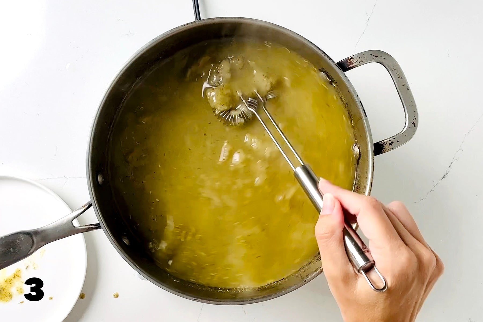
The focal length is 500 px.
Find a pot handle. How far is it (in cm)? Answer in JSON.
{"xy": [401, 91], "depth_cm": 49.0}
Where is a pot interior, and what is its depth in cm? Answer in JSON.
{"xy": [110, 114], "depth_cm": 50.7}
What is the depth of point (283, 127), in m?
0.54
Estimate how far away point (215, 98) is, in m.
0.53
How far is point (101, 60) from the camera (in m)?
0.57
